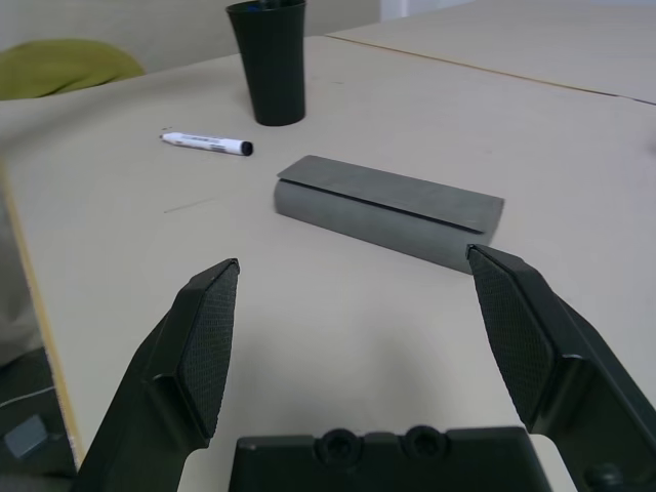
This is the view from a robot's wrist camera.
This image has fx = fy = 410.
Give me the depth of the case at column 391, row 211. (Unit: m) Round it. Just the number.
0.25
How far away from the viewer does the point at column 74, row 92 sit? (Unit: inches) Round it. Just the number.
22
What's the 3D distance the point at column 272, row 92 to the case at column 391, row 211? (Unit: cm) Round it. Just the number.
23
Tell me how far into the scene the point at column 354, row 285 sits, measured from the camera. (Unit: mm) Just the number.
243
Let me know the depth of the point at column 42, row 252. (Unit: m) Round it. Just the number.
0.28
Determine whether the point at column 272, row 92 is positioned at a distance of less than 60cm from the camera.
yes
